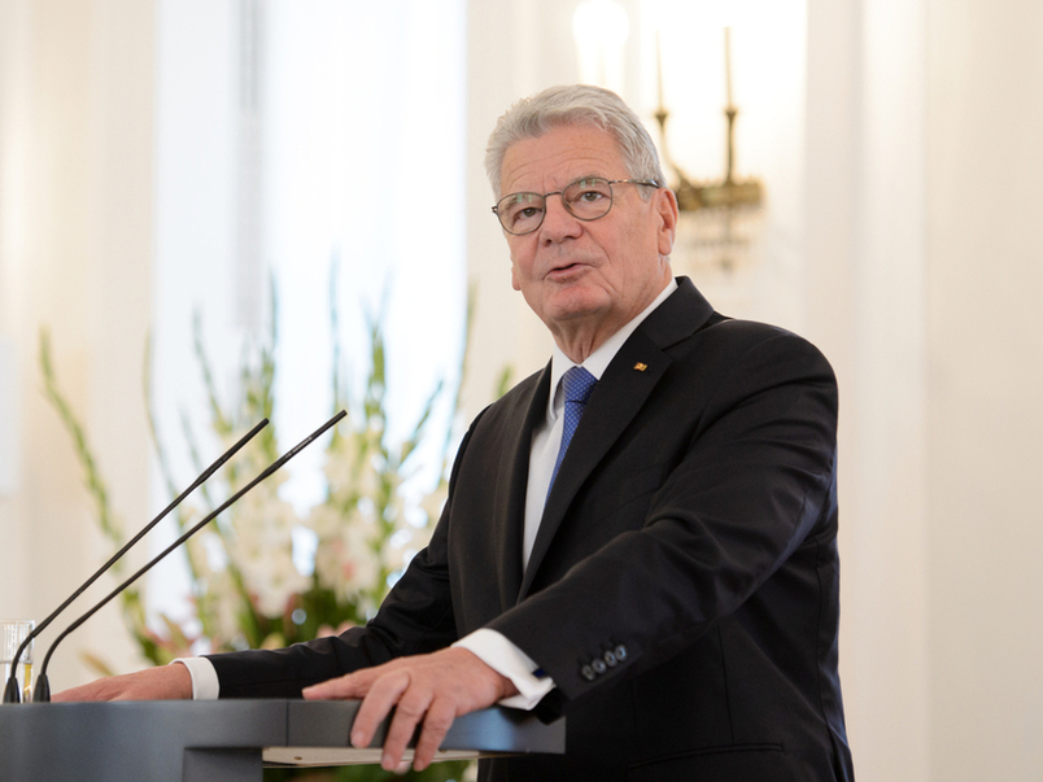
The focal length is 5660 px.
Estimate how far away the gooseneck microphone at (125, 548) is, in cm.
543.1
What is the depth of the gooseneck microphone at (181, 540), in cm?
543.9
